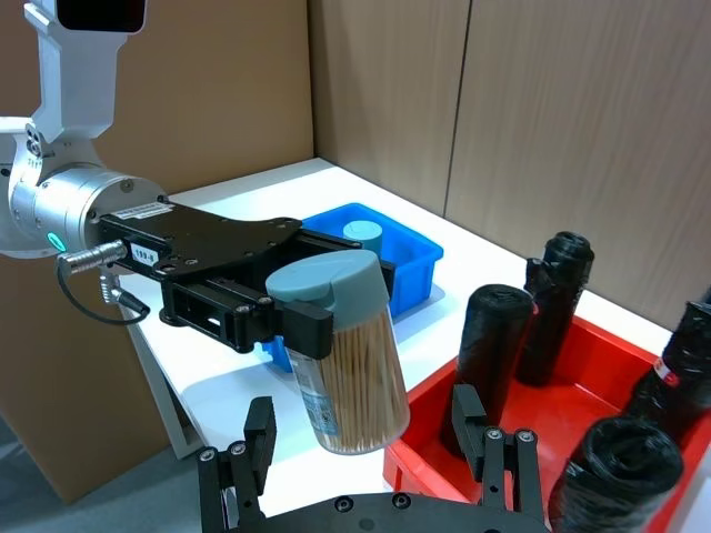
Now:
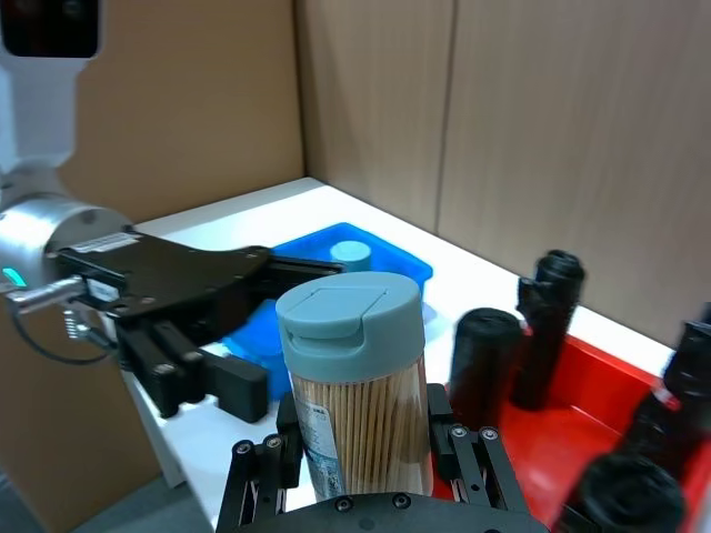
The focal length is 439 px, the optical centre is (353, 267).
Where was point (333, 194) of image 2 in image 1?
[344, 176]
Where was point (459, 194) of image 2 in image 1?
[469, 178]
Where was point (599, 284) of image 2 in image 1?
[604, 270]
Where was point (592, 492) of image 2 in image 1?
[594, 450]
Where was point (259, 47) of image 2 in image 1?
[273, 26]
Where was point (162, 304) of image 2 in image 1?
[206, 266]
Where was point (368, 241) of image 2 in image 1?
[379, 221]
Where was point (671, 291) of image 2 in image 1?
[675, 277]
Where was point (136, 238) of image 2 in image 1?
[170, 207]
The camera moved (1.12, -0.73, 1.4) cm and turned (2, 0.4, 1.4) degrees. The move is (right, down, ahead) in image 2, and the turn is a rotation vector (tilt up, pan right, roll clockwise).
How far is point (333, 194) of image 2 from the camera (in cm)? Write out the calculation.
Same point in image 1: (344, 176)
Lens distortion: small
With the camera's turn undone = (344, 176) rotated by (-2, -0.4, -1.4) degrees = (339, 192)
Disparity in x = 339 - 333 = 6 px, too small to triangulate
Estimated depth: about 90.0 cm
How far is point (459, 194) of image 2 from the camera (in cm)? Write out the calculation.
Same point in image 1: (469, 178)
Lens distortion: small
With the camera's turn undone = (469, 178) rotated by (-2, -0.4, -1.4) degrees = (463, 191)
Disparity in x = 463 - 459 = 4 px, too small to triangulate
Estimated depth: about 67.5 cm
